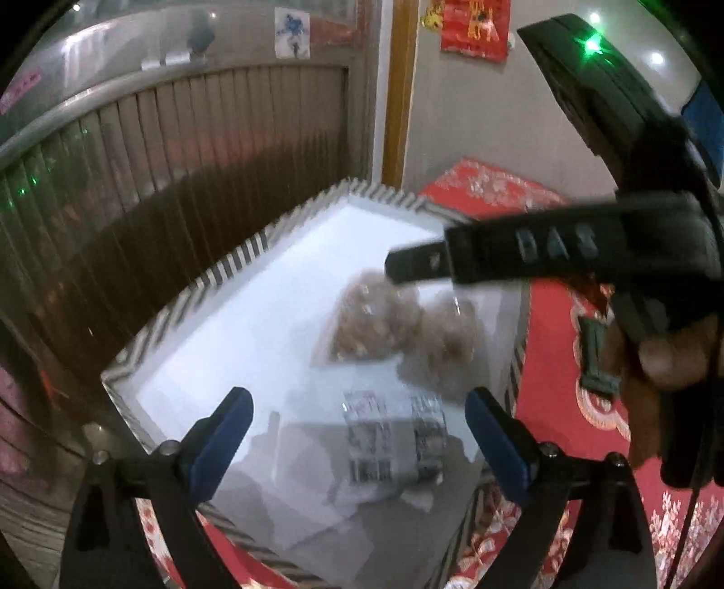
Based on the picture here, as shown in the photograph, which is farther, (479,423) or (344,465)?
(344,465)

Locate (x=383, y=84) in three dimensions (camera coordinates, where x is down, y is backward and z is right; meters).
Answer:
(-0.528, -0.489, 0.057)

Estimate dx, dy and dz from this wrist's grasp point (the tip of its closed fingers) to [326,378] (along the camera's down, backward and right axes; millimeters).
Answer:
(9, -44, -21)

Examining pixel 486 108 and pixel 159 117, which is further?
pixel 486 108

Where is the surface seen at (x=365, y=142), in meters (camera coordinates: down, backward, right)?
(-0.413, -0.594, 0.018)

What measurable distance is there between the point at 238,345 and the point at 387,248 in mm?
167

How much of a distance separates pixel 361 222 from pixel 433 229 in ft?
0.27

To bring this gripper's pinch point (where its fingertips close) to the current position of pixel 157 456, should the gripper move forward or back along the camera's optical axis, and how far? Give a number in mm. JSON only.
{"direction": "back", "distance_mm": 74}

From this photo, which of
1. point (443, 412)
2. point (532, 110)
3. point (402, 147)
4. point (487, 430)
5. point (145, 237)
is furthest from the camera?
point (402, 147)

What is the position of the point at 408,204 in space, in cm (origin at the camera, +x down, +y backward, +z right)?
(-12.5, -30.8, 5.9)

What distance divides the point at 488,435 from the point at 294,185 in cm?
49.8

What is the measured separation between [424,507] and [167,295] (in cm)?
38.5

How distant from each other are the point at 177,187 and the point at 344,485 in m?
0.36

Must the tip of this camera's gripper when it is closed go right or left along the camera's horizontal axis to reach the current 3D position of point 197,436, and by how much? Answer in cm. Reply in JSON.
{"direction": "left", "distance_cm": 5.0}

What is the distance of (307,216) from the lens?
28.1 centimetres

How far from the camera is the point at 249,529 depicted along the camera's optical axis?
4.16 inches

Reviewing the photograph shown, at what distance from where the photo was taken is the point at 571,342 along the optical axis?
0.20 m

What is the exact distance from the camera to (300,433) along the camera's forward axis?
148mm

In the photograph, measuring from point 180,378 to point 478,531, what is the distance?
21.3 cm

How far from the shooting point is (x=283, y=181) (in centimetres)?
43.6

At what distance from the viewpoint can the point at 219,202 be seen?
1.125 ft

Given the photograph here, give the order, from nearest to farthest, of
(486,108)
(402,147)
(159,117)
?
(159,117), (486,108), (402,147)

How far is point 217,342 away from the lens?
18.5 centimetres

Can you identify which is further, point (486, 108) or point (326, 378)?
point (486, 108)

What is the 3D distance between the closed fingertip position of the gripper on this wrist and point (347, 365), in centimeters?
5.1

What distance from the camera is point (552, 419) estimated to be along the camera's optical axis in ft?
0.51

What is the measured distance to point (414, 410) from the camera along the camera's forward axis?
161 millimetres
